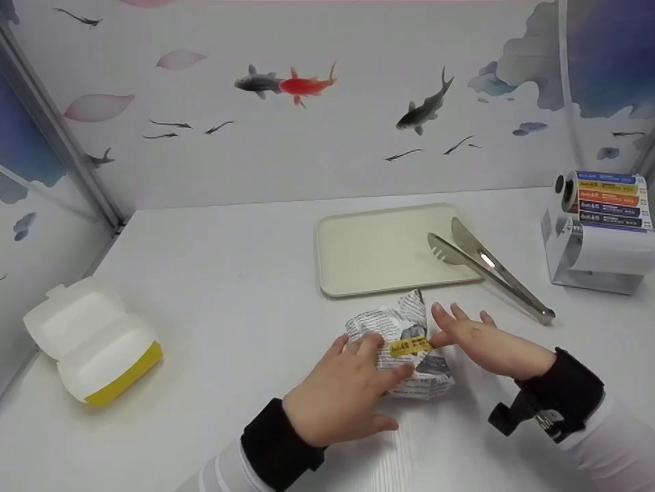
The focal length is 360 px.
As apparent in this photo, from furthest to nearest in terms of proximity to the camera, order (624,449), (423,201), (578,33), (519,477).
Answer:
1. (423,201)
2. (578,33)
3. (519,477)
4. (624,449)

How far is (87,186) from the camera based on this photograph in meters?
0.811

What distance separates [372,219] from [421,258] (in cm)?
14.9

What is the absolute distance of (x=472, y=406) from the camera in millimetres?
478

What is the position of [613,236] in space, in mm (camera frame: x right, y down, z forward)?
(423, -14, 517)

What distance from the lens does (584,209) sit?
0.569 meters

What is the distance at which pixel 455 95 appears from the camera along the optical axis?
0.687 meters

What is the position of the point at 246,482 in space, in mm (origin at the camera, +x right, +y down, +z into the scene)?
(-75, 219, 340)

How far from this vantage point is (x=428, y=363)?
478mm

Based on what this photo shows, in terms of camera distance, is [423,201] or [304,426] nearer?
[304,426]

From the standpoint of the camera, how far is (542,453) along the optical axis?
1.389ft

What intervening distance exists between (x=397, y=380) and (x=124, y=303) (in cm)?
47.8

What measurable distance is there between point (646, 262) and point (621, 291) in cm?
7.7

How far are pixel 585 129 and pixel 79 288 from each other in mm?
1021

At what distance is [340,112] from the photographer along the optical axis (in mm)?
720

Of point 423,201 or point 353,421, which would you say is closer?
point 353,421

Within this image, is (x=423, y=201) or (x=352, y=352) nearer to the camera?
(x=352, y=352)

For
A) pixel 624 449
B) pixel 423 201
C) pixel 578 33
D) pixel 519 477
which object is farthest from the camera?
pixel 423 201

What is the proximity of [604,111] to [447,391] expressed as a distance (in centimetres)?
63.2

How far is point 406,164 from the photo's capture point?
784 millimetres

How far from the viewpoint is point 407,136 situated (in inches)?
29.35

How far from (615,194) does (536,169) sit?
0.734 feet

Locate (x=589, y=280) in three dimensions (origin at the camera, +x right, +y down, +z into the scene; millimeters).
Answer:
(446, 59, 595)
